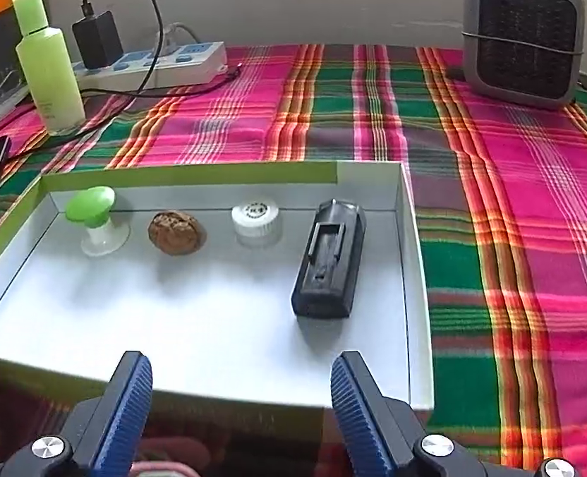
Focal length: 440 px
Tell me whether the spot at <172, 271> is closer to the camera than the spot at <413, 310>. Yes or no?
No.
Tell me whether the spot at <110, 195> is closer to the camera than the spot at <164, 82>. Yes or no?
Yes.
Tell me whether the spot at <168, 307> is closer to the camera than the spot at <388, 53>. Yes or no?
Yes.
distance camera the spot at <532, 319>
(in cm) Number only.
19.0
